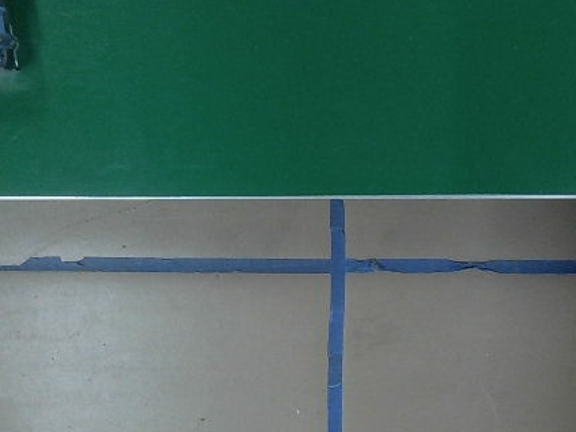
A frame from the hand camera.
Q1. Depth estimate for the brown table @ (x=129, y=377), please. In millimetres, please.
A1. About 436 mm

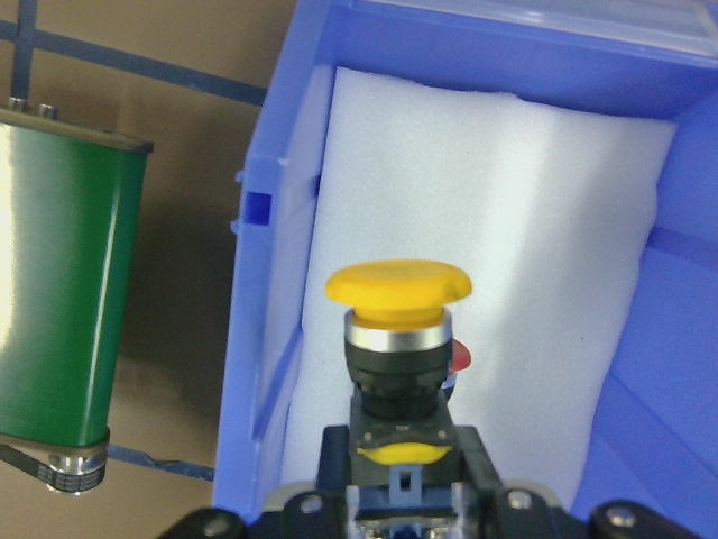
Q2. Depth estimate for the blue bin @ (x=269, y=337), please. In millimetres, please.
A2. About 187 mm

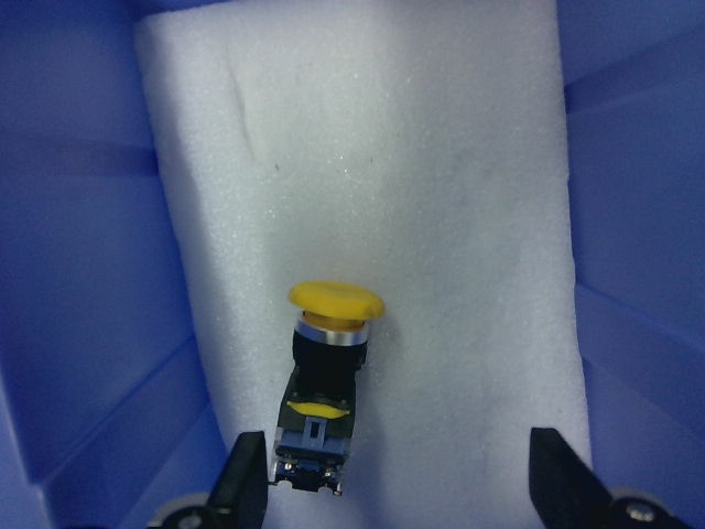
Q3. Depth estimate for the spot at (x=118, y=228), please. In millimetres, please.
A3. About 180 mm

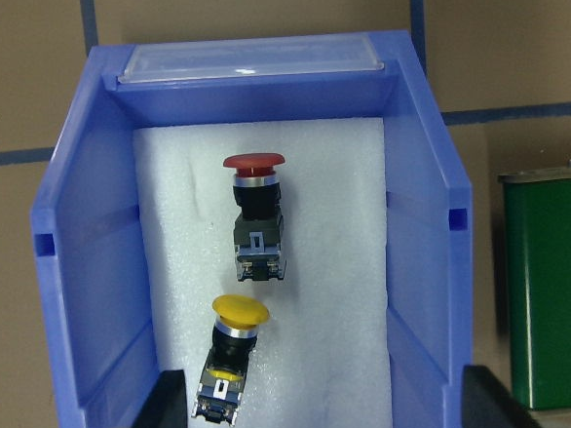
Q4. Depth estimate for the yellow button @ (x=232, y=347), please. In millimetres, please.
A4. About 293 mm

